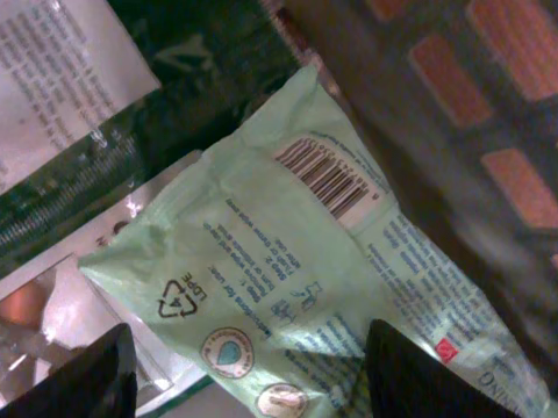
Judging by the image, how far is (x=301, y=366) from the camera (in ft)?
0.30

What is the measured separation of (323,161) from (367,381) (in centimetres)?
5.6

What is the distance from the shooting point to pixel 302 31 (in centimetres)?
11.5

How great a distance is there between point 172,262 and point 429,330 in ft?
0.22

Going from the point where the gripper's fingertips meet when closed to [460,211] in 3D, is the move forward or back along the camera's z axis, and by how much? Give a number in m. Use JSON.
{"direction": "forward", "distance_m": 0.023}

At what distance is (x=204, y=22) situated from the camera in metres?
0.11

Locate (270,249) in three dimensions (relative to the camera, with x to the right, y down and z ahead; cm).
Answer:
(-0.2, 1.0, 9.0)

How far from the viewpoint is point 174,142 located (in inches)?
4.19

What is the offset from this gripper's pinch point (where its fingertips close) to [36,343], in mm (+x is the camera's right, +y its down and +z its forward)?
(-61, 4, 7)

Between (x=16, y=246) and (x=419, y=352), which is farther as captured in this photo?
(x=16, y=246)

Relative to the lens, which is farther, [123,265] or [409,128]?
[409,128]

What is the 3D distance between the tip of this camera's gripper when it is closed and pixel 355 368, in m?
0.03

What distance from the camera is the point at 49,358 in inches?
4.01

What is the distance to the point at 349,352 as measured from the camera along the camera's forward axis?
0.314 ft

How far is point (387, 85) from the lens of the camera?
10.9 cm

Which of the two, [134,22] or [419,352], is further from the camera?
[134,22]

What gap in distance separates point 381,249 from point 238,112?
0.180ft

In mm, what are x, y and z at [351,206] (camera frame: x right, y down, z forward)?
(18, -1, 96)

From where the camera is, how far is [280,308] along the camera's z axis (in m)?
0.09

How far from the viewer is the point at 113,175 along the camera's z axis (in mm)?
104

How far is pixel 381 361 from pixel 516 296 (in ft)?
0.20

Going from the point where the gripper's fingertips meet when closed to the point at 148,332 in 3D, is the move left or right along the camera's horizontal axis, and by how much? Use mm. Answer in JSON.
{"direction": "left", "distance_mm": 30}

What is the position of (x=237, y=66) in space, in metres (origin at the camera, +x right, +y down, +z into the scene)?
(-0.012, -0.041, 0.109)

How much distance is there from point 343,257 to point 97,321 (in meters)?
0.07
